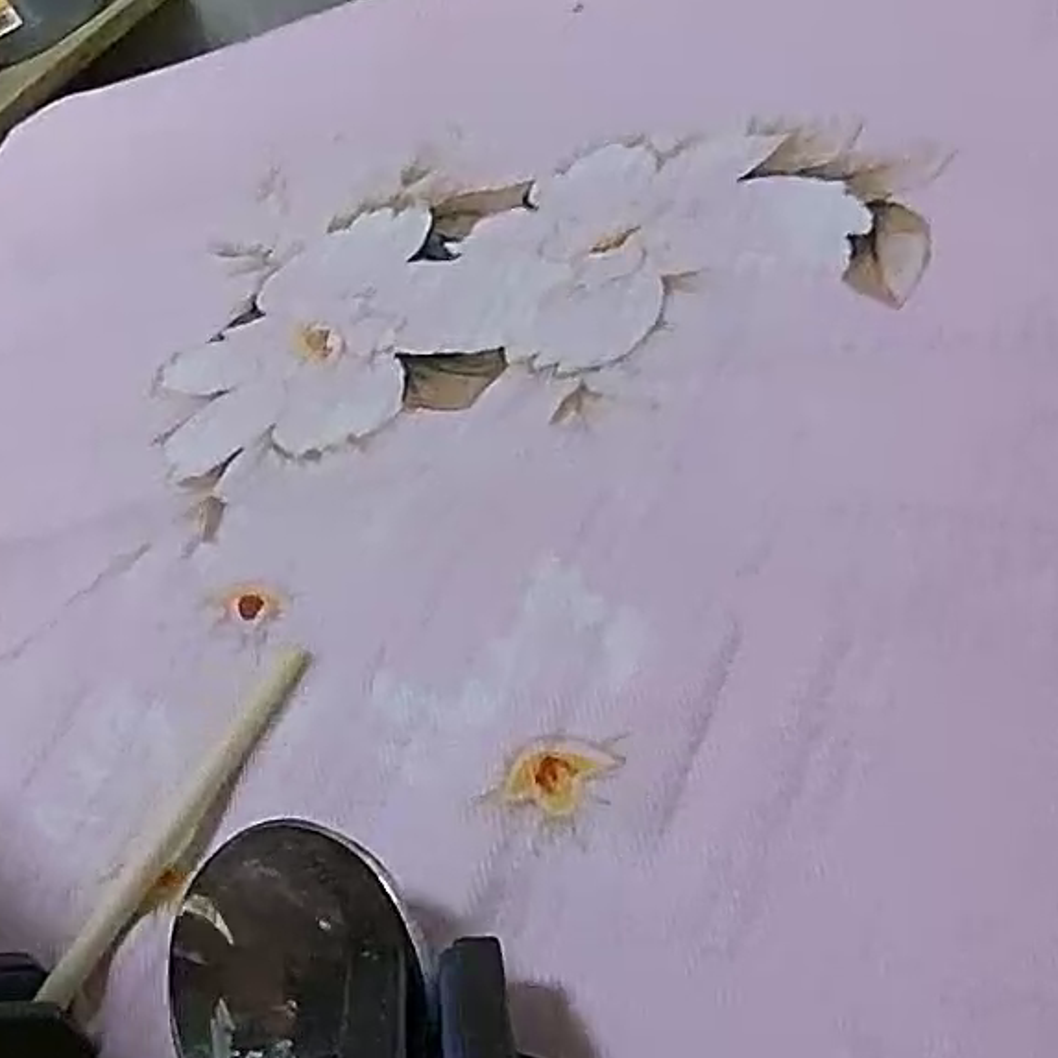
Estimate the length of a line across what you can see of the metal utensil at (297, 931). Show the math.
True size ≈ 3.1 cm
Opposite edges: (176, 1043), (371, 863)
Size in pixels = √((371 - 176)² + (1043 - 863)²) = 265 px
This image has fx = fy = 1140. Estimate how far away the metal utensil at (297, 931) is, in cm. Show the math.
Depth = focal length × true size / size in pixels = 1140 × 3.1 / 265 = 13.3 cm
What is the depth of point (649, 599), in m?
0.156
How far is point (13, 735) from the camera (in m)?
0.207
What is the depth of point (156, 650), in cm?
20.1
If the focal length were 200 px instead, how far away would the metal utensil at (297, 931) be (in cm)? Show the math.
Depth = focal length × true size / size in pixels = 200 × 3.1 / 265 = 2.3 cm
